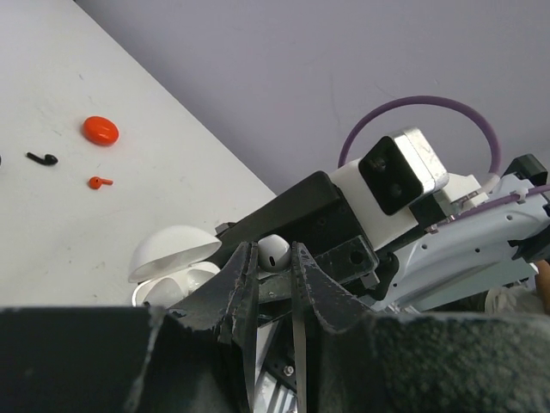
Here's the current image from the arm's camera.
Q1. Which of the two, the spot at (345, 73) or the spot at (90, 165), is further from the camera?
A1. the spot at (345, 73)

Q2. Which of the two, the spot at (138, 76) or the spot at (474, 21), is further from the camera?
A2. the spot at (138, 76)

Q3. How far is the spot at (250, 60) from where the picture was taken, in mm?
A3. 676 mm

